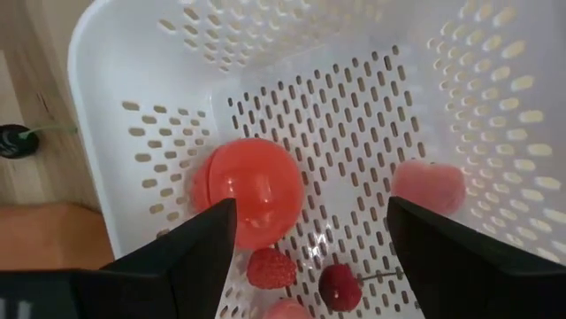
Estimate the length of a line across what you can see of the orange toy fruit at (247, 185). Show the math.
Real size ≈ 4.8 cm
Opposite edges: (213, 154), (292, 226)
Size in the image = √((292 - 213)² + (226 - 154)²) = 107 px
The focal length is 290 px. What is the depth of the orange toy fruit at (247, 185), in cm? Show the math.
Depth = focal length × real size / size in the image = 290 × 4.8 / 107 = 13.0 cm
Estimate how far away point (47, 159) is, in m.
0.207
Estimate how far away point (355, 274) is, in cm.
16.4
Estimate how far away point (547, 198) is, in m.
0.091
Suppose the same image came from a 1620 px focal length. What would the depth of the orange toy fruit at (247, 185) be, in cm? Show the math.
Depth = focal length × real size / size in the image = 1620 × 4.8 / 107 = 72.7 cm
